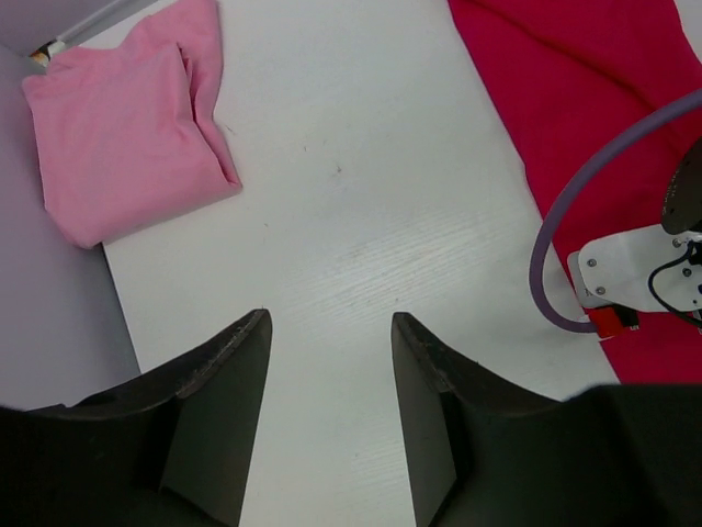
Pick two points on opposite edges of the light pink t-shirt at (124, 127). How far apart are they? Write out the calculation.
Actual size: about 21.9 cm
Endpoints: (38, 160), (218, 92)
Apparent size = sqrt((218 - 38)^2 + (160 - 92)^2) = 192 px
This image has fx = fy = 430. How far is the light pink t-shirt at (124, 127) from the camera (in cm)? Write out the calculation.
Depth = focal length * actual size / apparent size = 430 * 21.9 / 192 = 49.0 cm
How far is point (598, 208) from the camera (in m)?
0.384
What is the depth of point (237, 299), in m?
0.457
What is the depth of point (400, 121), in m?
0.434
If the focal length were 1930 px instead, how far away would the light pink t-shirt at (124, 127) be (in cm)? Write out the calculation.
Depth = focal length * actual size / apparent size = 1930 * 21.9 / 192 = 220.1 cm
